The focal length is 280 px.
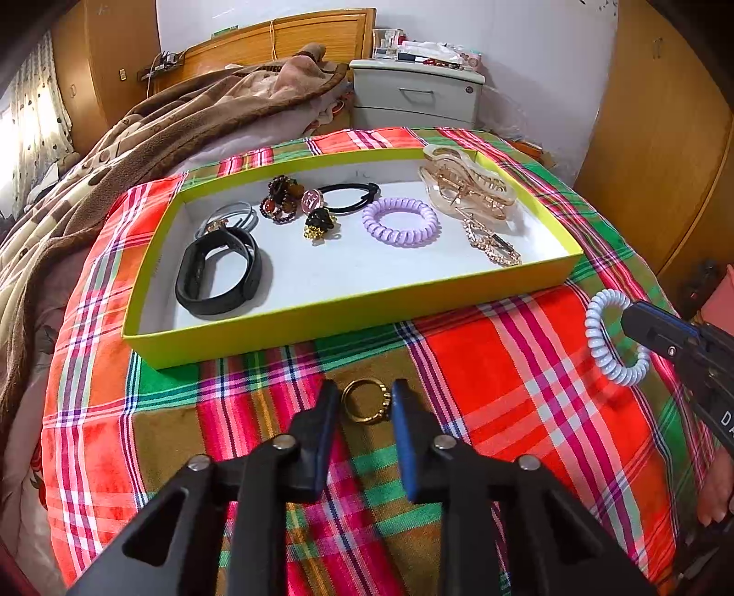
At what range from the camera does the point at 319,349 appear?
136 mm

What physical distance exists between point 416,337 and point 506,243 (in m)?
0.102

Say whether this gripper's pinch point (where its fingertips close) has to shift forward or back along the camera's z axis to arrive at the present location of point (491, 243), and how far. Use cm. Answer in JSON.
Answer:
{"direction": "forward", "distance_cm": 4.9}

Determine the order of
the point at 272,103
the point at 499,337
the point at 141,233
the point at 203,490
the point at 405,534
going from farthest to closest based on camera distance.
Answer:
the point at 272,103 > the point at 141,233 > the point at 499,337 > the point at 405,534 > the point at 203,490

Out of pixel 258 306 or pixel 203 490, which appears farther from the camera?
pixel 258 306

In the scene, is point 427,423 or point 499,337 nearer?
point 427,423

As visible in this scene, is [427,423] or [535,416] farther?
[535,416]

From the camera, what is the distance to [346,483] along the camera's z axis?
103mm

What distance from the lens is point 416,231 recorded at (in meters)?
0.178

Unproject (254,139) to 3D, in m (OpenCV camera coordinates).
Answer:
(-0.214, -0.348, 0.449)

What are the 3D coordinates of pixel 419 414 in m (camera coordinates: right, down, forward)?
(0.020, 0.035, 0.095)

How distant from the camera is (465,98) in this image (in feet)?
1.971

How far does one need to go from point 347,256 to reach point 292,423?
0.367ft

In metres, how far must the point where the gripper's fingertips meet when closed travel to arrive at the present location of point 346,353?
0.019

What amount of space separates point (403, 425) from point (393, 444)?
0.028 meters

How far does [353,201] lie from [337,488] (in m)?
0.195

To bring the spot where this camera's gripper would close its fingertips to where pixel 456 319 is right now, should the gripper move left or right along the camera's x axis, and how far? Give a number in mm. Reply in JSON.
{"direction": "right", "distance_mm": 51}

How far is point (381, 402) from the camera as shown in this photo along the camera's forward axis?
0.122 metres

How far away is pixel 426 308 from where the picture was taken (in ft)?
0.460

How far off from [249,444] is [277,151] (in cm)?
30.1

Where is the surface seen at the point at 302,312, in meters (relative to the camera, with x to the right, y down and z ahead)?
(-0.026, -0.001, 0.117)

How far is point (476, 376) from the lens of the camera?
0.129 m

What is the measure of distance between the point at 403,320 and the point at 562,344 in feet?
0.332

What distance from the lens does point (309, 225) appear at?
17.8 cm

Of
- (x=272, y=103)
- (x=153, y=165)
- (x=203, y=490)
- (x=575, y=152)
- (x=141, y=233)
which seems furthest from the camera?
(x=575, y=152)

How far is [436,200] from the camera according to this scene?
202 millimetres

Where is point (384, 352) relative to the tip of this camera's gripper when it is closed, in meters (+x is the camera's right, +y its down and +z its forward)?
(0.011, -0.017, 0.005)
